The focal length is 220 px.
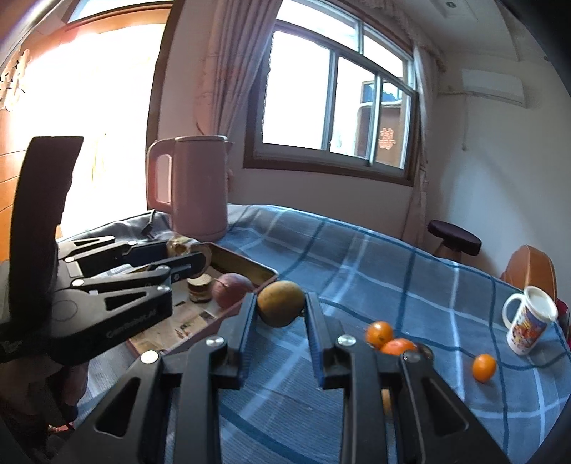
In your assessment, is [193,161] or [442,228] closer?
[193,161]

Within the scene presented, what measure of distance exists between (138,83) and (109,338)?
132.6 centimetres

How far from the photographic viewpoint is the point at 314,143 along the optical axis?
4.766ft

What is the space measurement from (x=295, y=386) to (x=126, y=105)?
139.4 centimetres

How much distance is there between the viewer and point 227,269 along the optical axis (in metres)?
0.35

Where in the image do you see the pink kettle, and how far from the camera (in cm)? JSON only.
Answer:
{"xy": [194, 185], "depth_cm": 42.2}

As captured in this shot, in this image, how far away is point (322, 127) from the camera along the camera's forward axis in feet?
4.67

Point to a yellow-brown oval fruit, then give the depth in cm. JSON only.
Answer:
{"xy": [281, 303], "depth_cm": 10.6}

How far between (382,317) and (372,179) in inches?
67.12

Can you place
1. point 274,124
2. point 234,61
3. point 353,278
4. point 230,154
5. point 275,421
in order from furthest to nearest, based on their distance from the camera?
point 274,124
point 230,154
point 234,61
point 353,278
point 275,421

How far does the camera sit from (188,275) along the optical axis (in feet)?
0.51

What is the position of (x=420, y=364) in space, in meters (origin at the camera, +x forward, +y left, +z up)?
(0.058, -0.052, -0.043)

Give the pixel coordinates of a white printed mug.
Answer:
(528, 324)

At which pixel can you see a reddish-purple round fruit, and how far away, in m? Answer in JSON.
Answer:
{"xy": [232, 289], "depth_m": 0.248}

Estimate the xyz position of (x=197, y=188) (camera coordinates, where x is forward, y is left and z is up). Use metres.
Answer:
(0.426, 0.170, 0.117)

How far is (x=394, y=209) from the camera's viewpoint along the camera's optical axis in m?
2.02

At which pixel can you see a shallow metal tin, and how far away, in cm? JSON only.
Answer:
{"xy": [246, 266], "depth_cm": 32.0}

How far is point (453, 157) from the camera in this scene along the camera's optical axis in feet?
5.63

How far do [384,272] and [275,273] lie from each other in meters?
0.22

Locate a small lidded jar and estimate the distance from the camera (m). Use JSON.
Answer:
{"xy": [198, 283], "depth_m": 0.268}

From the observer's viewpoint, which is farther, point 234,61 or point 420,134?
point 420,134

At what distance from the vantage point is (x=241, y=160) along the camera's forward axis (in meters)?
1.16

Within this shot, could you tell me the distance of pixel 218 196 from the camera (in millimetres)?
458
